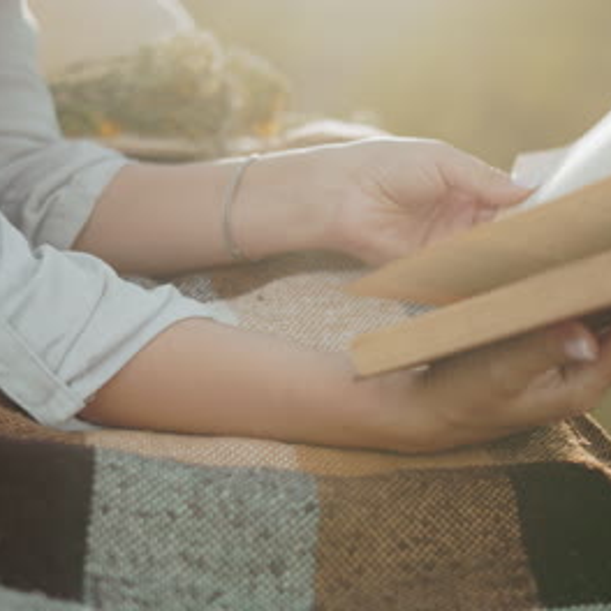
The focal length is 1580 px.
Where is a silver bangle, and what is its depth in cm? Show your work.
Position in the image: (227, 211)
Edges: (232, 258), (239, 163)
Apparent size = sqrt((239 - 232)**2 + (258 - 163)**2) = 95 px
Real size ~ 4.8 cm
Distance = focal length * real size / apparent size = 1580 * 4.8 / 95 = 79.8 cm
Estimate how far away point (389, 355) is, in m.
0.568
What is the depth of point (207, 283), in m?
0.801
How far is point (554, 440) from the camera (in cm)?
68.9
